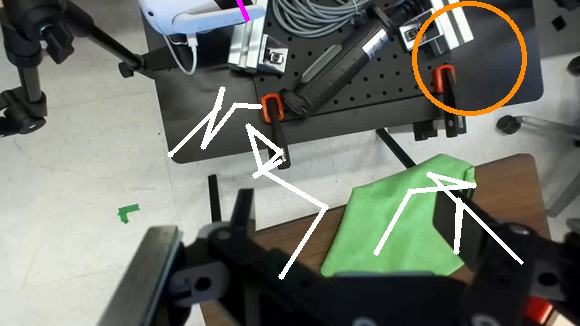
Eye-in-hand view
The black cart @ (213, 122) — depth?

about 516 millimetres

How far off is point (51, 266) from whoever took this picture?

about 1218 millimetres

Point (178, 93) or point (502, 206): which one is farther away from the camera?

point (502, 206)

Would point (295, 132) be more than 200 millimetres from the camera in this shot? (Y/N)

Y

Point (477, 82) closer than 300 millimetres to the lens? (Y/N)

N

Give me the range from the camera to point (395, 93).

about 526 millimetres

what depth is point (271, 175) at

about 1301 millimetres

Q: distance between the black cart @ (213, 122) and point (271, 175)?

about 794 millimetres

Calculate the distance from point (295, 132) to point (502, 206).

about 407 millimetres

